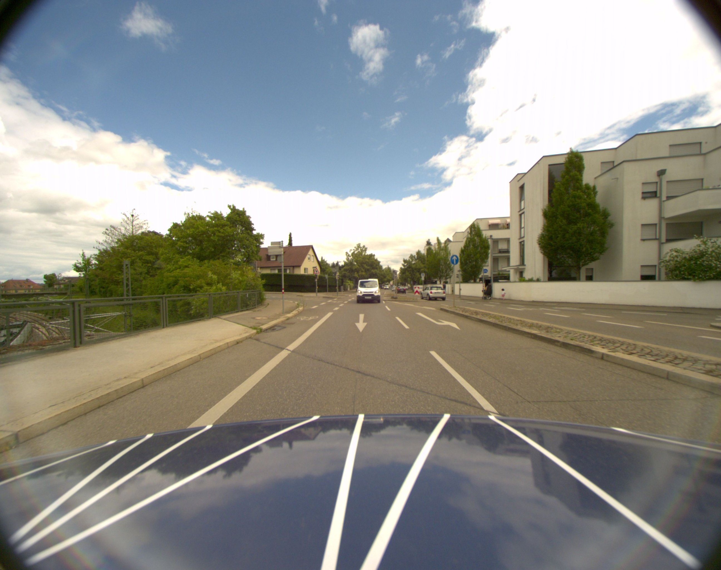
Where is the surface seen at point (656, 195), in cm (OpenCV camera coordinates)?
(2040, -639, 1755)

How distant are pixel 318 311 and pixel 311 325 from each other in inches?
194

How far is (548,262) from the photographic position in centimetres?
2147

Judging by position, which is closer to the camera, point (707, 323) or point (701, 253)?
point (707, 323)

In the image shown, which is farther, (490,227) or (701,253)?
(490,227)

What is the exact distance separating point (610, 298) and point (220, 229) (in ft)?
97.7

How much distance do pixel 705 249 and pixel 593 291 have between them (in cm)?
522

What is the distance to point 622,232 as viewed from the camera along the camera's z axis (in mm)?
18049

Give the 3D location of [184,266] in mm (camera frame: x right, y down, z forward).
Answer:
(-13812, -1648, 19655)

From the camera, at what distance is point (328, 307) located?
18.7 m

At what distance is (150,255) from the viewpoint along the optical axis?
3533 cm

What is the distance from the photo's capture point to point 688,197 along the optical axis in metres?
15.7

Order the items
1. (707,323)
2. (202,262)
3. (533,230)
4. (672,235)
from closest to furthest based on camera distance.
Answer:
1. (707,323)
2. (672,235)
3. (533,230)
4. (202,262)

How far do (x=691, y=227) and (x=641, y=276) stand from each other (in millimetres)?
4870

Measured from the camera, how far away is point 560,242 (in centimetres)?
1879

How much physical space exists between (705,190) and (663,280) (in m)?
5.83

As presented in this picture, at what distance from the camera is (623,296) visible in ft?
54.2

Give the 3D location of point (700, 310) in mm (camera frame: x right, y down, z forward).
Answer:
(18563, 1245, 13884)

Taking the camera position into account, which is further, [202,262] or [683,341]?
[202,262]

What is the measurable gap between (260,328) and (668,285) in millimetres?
22692

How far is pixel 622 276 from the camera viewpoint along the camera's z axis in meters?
18.1

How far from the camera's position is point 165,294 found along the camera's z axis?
22.7 meters

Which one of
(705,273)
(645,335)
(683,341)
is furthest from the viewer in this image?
(705,273)
